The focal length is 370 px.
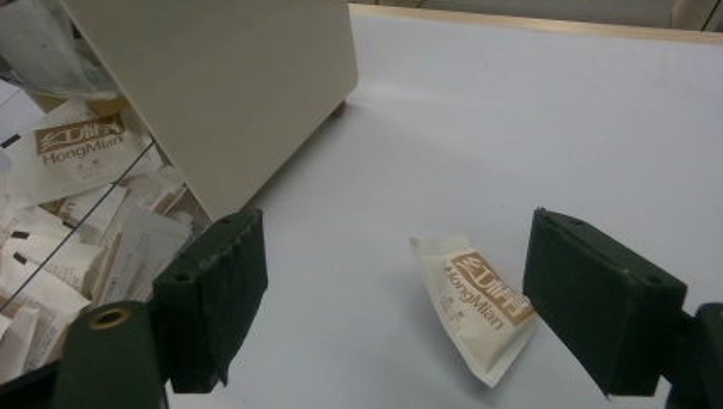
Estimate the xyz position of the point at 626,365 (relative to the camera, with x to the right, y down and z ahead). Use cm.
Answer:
(4.9, 3.0, 6.8)

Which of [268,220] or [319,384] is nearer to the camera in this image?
[319,384]

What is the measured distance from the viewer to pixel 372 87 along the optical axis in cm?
30.6

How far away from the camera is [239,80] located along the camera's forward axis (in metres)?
0.181

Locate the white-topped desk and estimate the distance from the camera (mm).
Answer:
(527,120), 259 mm

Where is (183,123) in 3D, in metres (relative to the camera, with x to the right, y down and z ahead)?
(-0.078, -0.035, 0.161)

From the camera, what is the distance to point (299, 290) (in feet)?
0.633

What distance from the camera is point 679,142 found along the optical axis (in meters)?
0.229

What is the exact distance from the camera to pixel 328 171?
0.248m

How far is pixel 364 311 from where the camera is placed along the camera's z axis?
0.181m

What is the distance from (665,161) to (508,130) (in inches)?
3.60

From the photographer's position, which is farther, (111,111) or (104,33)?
(111,111)

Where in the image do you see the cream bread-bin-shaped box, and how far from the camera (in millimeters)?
(231, 84), 177 millimeters

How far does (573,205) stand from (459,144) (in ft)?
0.262

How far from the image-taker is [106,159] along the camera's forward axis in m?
0.190

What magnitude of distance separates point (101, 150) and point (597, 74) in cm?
34.0

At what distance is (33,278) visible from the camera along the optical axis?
158 mm

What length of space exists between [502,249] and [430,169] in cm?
7.0

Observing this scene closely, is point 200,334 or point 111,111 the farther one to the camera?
point 111,111
